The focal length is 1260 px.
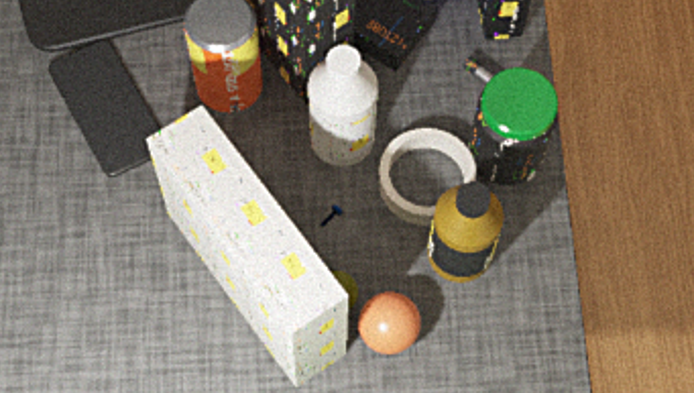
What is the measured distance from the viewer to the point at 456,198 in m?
1.099

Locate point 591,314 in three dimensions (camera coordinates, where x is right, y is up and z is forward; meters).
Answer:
(0.360, -0.173, 1.842)

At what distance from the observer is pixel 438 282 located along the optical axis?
120.3 centimetres

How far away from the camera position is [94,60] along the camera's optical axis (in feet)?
4.231

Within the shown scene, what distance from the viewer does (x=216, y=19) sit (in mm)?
1178

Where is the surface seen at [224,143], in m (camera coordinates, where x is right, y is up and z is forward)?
(-0.103, 0.044, 1.086)

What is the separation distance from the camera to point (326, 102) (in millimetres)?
1158

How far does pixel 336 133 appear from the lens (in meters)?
1.192

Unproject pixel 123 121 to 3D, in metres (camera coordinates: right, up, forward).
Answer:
(-0.219, 0.073, 1.261)

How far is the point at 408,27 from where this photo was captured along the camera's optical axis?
4.221 ft

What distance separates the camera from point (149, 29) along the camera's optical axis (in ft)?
4.306

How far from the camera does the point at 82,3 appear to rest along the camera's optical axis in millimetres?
1315
